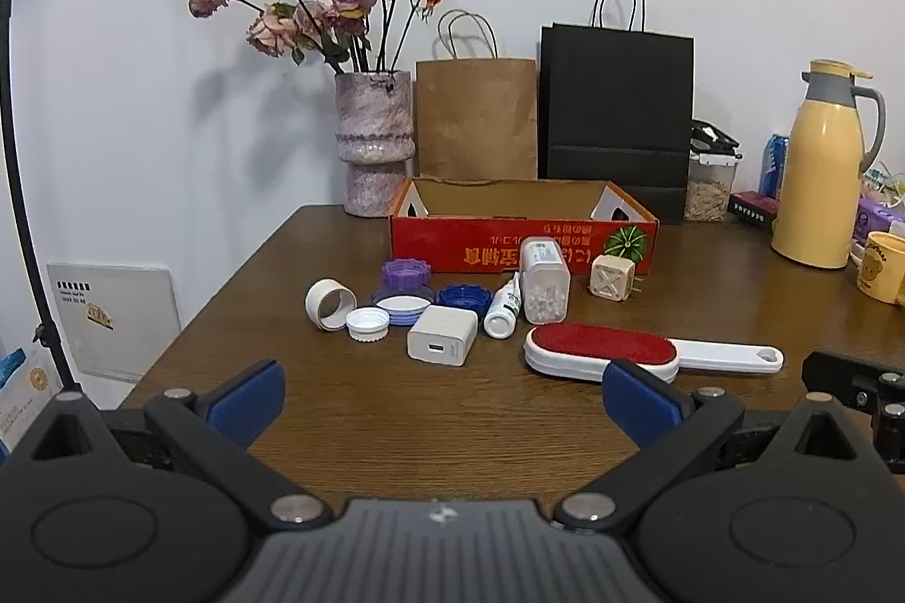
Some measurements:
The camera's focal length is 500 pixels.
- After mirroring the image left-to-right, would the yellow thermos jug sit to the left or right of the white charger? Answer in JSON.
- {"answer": "left"}
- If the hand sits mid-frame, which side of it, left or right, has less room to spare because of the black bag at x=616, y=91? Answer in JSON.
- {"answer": "right"}
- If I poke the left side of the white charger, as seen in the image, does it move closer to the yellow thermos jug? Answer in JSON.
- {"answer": "yes"}
